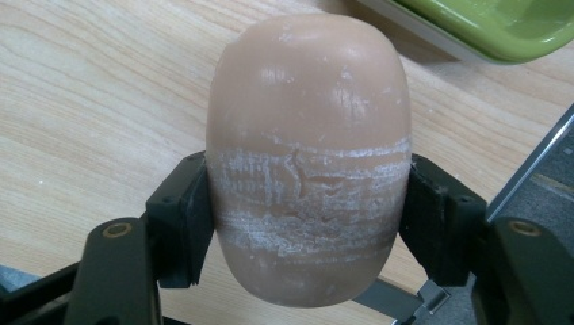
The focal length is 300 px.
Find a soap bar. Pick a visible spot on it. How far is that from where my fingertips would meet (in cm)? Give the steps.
Where the fingertips would meet: at (309, 179), depth ~ 11.2 cm
Soap bar: at (307, 163), depth ~ 6.9 cm
Ahead = object depth - fingertip depth = 6.9 - 11.2 = -4.3 cm
Right of the fingertips ~ -0.4 cm
Down from the fingertips ~ -0.6 cm
Total distance = sqrt(ahead**2 + right**2 + down**2) = sqrt((-4.3)**2 + (-0.4)**2 + (-0.6)**2) = 4.4 cm
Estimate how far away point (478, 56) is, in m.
0.106
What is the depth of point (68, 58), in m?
0.130
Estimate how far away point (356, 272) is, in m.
0.080
